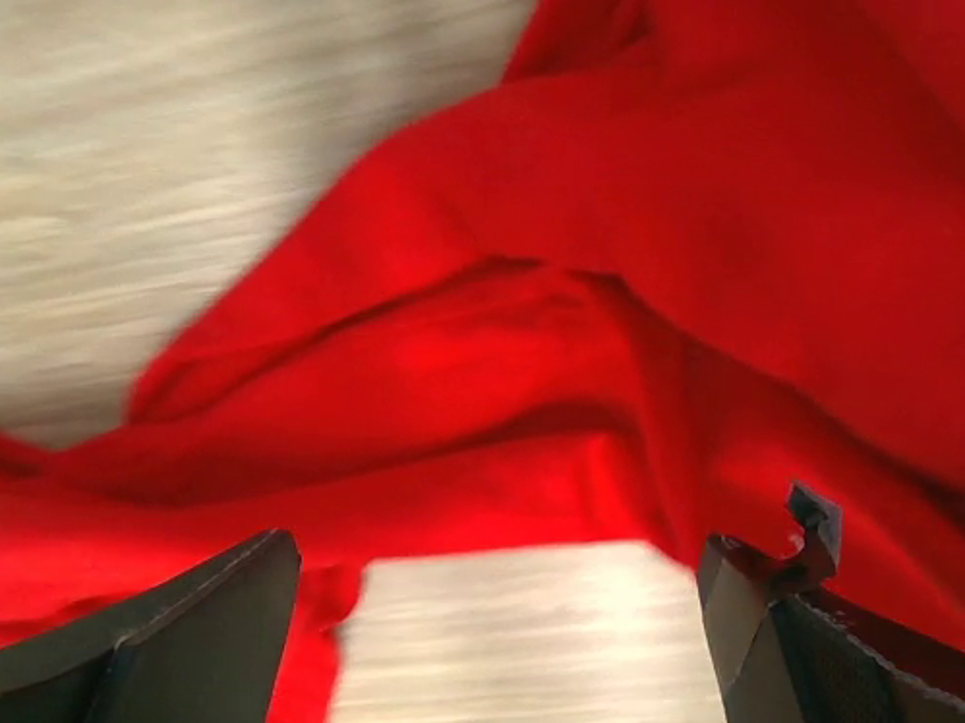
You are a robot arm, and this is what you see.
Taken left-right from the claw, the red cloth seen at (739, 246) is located 5.7 centimetres to the right.
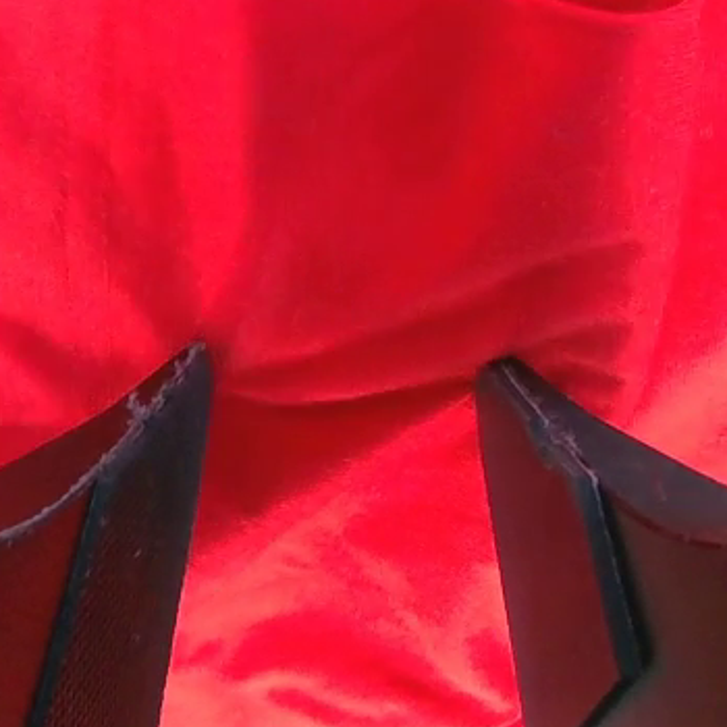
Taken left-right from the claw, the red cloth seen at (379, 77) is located 0.5 centimetres to the right.
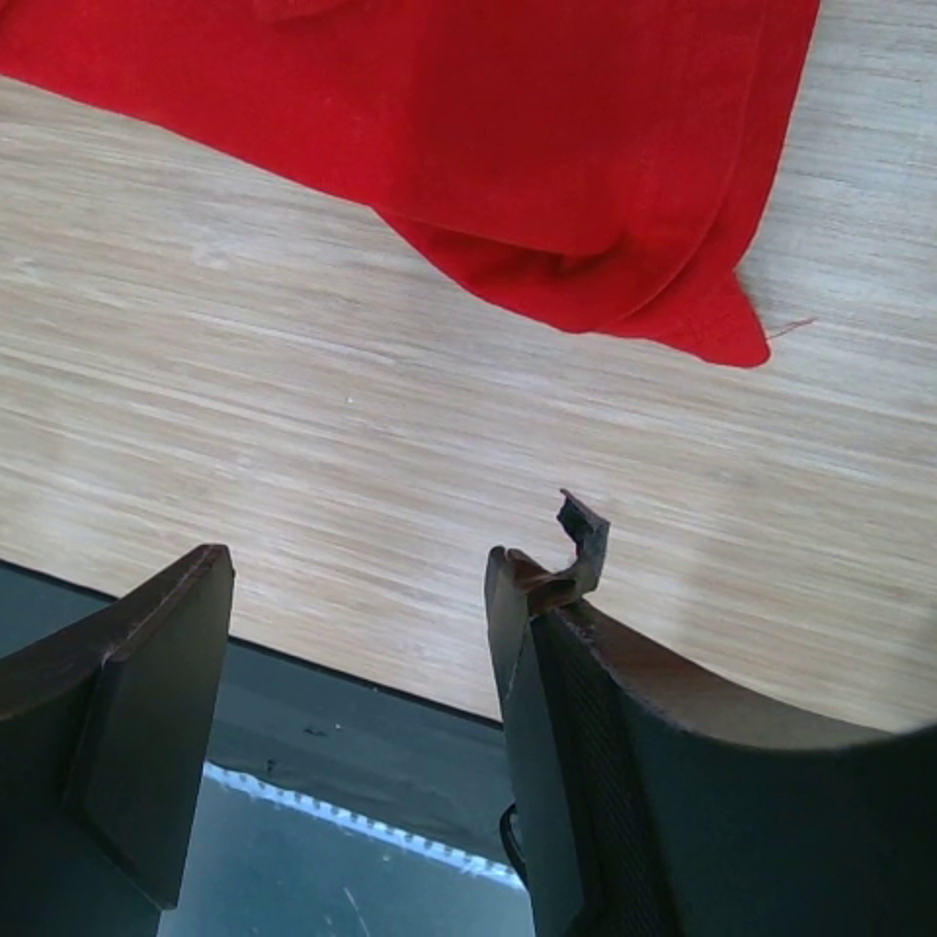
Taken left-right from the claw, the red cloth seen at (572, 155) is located 4.8 centimetres to the right.
